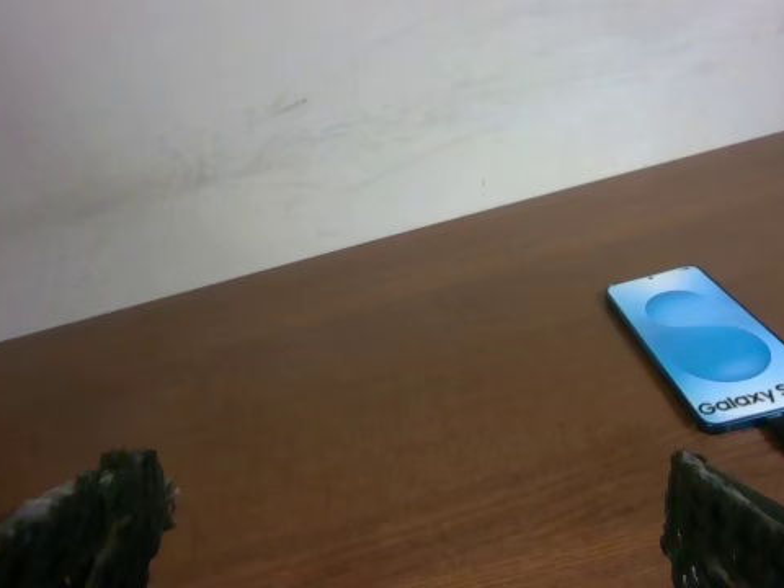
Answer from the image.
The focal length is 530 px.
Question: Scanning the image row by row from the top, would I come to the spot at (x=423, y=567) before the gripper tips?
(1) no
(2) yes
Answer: 1

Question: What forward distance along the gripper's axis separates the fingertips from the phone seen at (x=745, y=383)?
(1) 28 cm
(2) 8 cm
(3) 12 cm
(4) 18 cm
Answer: 4

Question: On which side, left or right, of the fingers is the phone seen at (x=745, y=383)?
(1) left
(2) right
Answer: 2

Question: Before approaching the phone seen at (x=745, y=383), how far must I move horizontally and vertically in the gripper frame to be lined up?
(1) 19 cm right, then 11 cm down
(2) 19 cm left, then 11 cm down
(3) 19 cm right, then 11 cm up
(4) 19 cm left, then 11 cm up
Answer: 1

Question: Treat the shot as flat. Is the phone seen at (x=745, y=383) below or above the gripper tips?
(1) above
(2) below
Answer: 1

